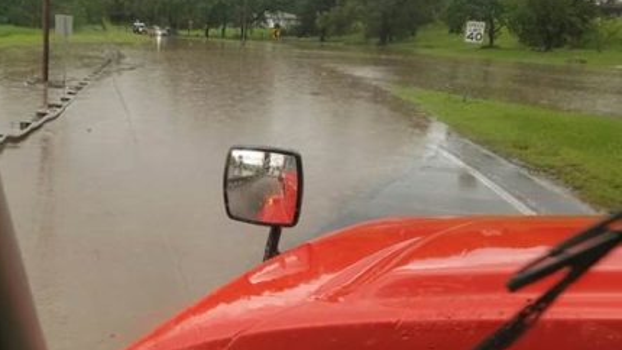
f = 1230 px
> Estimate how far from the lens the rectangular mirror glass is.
Seen from the camera, the rectangular mirror glass lies at a depth of 3.37 metres.
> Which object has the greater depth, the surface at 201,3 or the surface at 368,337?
Of the two, the surface at 201,3 and the surface at 368,337, the farther is the surface at 201,3.
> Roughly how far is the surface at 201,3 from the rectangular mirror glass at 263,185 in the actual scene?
The distance separating the surface at 201,3 and the rectangular mirror glass at 263,185 is roughly 1.41 metres.
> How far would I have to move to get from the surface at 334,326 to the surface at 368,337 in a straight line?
Straight-line distance, the surface at 334,326 to the surface at 368,337: 0.08 metres.
